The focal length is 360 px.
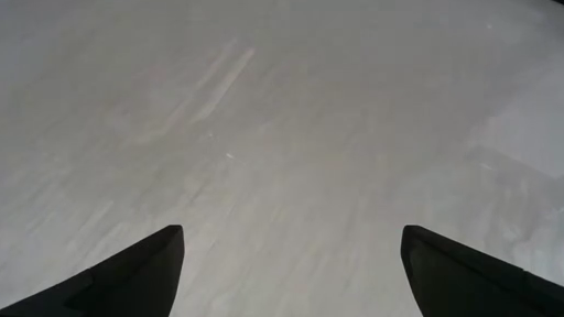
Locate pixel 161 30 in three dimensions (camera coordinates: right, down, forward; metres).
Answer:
(-0.094, -0.100, 0.276)

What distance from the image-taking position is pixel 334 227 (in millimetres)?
221

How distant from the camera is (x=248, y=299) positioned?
0.183 meters

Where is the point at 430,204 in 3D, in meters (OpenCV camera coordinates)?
(0.102, 0.032, 0.252)

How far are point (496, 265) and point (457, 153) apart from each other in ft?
0.747

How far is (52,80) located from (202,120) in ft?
0.330

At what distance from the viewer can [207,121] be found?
0.240m

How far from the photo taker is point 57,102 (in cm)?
21.6

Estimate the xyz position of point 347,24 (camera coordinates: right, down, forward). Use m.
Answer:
(0.060, -0.125, 0.344)

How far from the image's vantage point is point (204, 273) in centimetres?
18.4

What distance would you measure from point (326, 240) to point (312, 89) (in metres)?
0.123

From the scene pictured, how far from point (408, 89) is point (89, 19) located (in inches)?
10.26

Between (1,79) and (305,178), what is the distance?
0.204m

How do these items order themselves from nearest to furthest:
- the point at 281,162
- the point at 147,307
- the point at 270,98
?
the point at 147,307 → the point at 281,162 → the point at 270,98

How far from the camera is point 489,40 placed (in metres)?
0.394

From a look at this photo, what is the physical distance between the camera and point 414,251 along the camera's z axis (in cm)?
10.0

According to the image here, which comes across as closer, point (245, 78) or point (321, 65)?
point (245, 78)

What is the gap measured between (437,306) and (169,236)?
2.79 inches

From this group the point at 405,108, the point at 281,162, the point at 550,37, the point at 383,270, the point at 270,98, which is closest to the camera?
the point at 383,270

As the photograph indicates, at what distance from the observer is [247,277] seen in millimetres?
189

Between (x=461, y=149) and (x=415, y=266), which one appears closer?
(x=415, y=266)

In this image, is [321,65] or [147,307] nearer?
[147,307]

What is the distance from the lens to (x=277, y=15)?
12.72 inches
